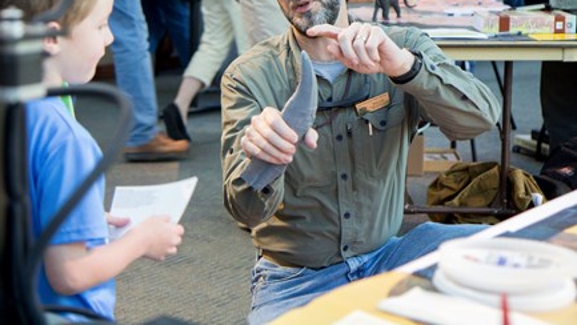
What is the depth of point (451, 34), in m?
3.49
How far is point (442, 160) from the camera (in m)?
4.81
